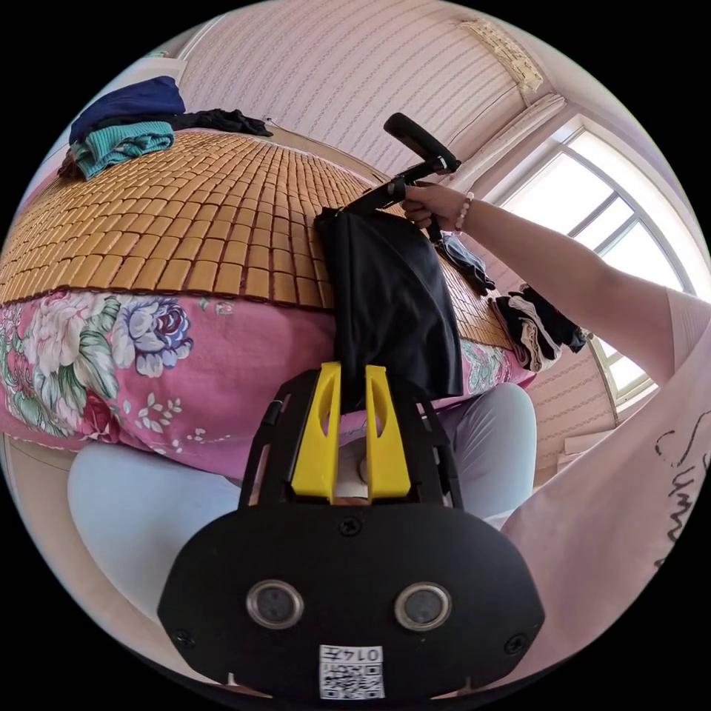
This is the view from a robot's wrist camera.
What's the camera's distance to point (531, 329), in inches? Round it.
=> around 20 inches
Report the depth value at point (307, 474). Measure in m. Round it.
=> around 0.06 metres
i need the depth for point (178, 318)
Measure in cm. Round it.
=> around 12 centimetres
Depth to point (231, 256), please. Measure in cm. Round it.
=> around 16 centimetres
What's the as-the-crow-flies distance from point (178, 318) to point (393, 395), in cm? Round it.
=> around 16 centimetres
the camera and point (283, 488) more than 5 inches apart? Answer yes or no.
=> no
